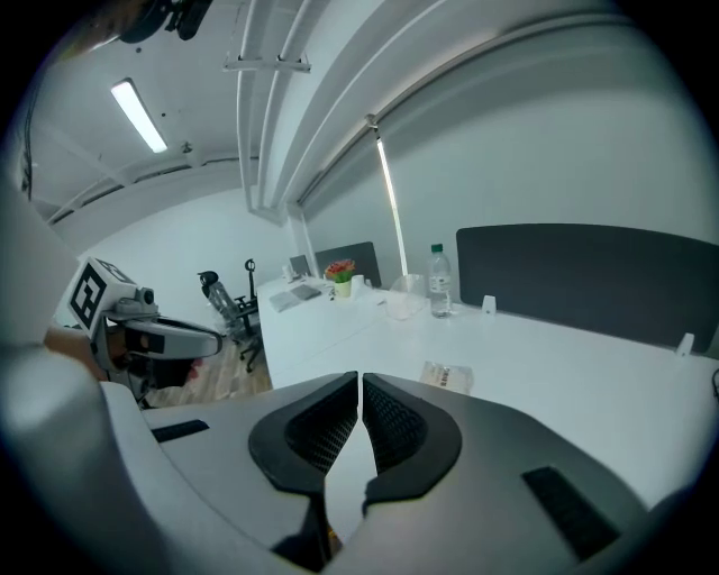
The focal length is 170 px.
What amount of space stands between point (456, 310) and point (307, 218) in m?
2.292

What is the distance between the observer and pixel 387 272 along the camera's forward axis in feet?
4.026

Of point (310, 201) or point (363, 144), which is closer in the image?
point (363, 144)

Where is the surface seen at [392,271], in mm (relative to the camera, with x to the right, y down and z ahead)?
(226, -141, 1173)

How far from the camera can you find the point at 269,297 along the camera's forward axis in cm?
135.2

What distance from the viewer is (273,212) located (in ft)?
8.978

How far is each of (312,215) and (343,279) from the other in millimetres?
1551

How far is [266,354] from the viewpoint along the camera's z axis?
50.5cm

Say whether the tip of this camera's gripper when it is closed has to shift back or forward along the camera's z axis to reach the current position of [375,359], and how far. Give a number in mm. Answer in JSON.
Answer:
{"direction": "forward", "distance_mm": 283}

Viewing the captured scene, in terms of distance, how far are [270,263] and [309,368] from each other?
2903mm

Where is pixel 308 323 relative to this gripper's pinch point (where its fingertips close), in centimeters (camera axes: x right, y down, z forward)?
(-20.4, 8.0, 56.3)

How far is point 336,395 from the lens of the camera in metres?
0.084

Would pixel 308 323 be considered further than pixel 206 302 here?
No

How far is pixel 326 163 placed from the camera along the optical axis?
134.7cm

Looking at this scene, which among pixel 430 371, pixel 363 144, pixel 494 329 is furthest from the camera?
pixel 363 144

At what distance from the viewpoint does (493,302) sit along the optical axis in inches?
16.19

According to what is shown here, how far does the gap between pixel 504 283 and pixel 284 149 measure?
1.947 metres

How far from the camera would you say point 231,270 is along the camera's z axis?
2.473 m

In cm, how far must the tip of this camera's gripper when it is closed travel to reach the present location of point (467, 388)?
27.0

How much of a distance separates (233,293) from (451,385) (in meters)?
3.252

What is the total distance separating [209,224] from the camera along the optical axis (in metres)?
2.170

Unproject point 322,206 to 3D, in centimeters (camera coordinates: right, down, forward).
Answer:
(-40.6, -93.0, 171.7)

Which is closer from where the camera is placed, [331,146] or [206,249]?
[331,146]

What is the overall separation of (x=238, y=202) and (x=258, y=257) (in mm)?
1050

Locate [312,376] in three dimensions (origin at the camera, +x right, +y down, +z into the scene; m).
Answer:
(-0.113, 0.203, 0.374)

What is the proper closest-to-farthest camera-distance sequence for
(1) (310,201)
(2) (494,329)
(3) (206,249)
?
(2) (494,329), (1) (310,201), (3) (206,249)

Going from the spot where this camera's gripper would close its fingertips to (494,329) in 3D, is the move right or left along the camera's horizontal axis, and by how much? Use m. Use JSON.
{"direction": "right", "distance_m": 0.351}
